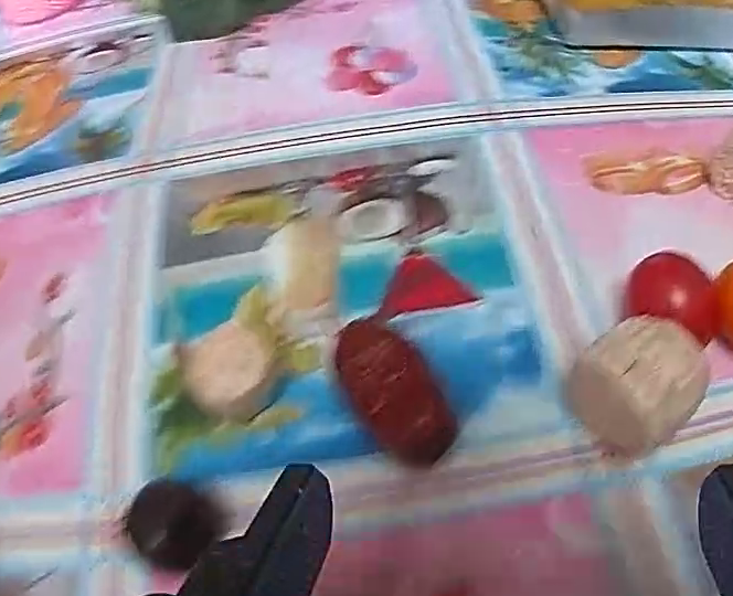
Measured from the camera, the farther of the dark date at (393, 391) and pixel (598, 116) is pixel (598, 116).
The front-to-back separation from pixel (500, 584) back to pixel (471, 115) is 4.5 inches.
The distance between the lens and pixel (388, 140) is 10.6 inches.
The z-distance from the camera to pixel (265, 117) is 11.3 inches.
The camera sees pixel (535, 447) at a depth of 7.3 inches.
